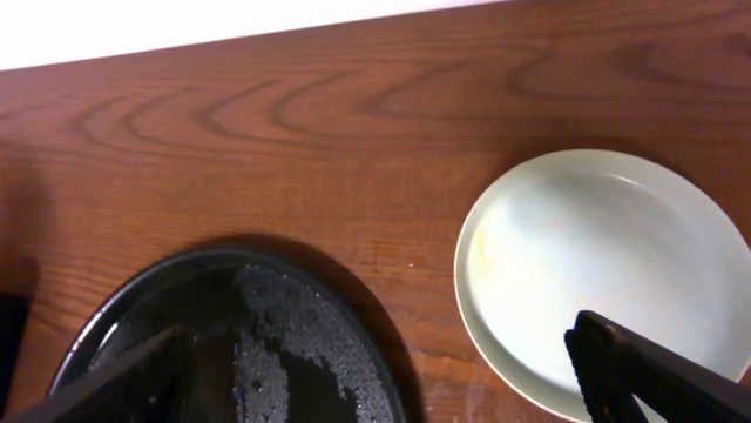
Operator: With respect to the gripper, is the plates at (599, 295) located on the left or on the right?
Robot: Right.
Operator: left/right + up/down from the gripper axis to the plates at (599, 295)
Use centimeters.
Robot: Right 16 cm; down 10 cm.
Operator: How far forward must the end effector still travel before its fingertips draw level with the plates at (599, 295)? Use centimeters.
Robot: Approximately 15 cm.
